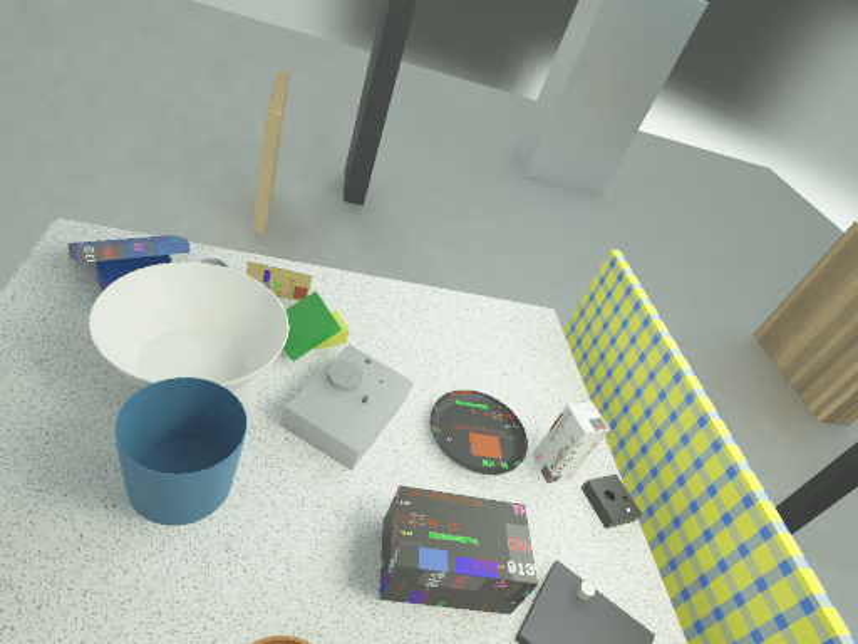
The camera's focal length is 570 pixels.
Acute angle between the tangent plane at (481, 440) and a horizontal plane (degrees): 0°
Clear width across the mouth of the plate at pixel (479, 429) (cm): 16.1 cm
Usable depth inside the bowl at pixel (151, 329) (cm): 8.9 cm
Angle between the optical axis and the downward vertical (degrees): 52°
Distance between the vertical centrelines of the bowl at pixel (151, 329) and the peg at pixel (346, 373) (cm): 21.9 cm
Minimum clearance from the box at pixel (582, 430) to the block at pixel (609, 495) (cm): 1.9 cm
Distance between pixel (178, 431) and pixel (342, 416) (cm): 21.2 cm
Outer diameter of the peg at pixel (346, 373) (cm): 5.2 cm
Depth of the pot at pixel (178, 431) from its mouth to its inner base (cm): 11.3 cm
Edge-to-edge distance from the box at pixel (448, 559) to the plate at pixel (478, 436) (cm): 8.9 cm
